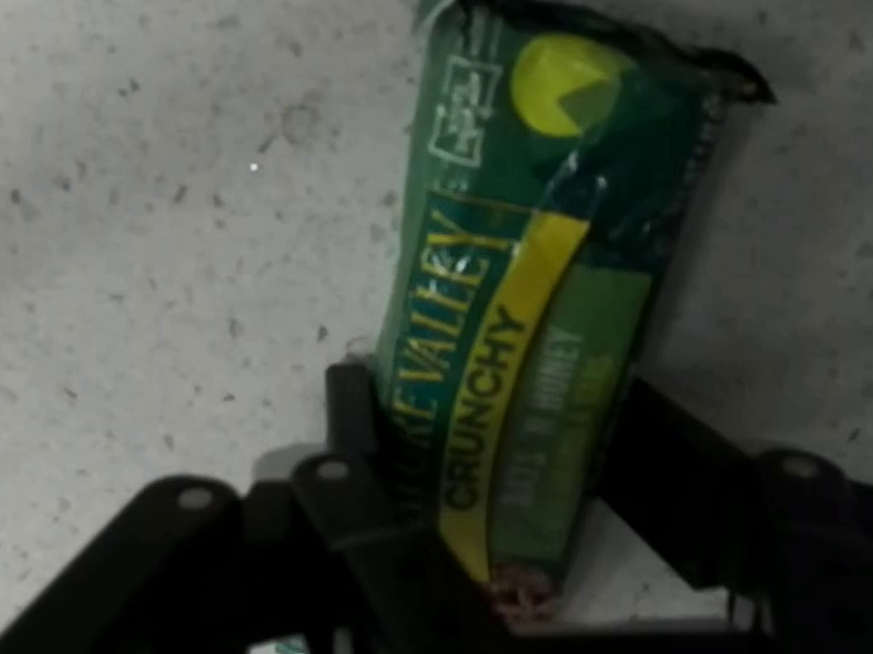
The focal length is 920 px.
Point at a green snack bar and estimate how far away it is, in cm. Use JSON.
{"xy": [528, 293], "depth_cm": 13.2}
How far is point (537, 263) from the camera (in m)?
0.13
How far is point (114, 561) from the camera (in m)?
0.10
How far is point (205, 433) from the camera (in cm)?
18.0
